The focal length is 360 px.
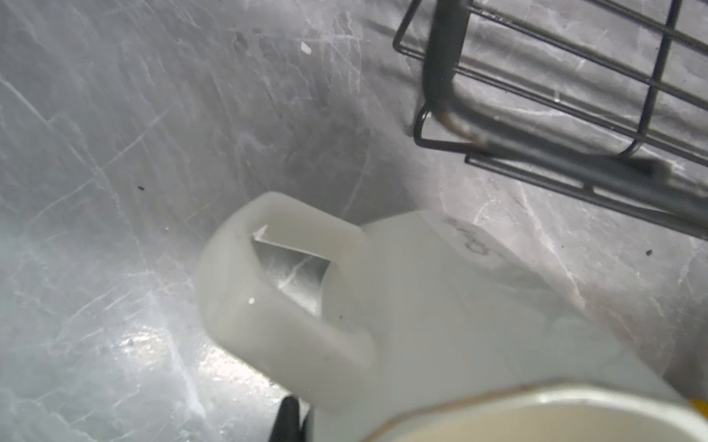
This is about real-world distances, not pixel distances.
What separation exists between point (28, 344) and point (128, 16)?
144 millimetres

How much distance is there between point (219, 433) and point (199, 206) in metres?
0.106

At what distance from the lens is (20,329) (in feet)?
0.470

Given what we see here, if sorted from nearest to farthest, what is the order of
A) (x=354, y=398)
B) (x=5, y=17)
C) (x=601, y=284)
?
(x=354, y=398) → (x=5, y=17) → (x=601, y=284)

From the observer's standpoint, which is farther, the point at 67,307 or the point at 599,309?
the point at 599,309

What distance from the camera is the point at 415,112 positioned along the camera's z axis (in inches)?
7.25

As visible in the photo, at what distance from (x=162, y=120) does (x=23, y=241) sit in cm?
7.7

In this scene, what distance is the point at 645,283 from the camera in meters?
0.237

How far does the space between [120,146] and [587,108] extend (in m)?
0.244

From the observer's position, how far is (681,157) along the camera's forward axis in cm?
23.4

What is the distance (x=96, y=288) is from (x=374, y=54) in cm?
16.7

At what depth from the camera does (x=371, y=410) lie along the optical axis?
62mm

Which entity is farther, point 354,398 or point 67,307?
point 67,307

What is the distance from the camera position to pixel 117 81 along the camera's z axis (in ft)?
0.475

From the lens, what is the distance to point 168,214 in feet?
0.512

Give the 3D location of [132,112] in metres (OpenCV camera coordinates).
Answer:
(-0.099, -0.045, 0.148)

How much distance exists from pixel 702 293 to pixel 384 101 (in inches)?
9.34

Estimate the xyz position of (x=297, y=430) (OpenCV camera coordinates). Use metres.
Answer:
(-0.013, 0.044, 0.079)

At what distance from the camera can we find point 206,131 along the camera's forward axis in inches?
6.19

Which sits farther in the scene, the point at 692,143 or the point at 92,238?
the point at 692,143

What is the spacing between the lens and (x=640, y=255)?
0.233 metres

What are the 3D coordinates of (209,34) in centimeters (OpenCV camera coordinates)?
(-6.6, -7.9, 15.3)

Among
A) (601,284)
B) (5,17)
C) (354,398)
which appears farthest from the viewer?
(601,284)
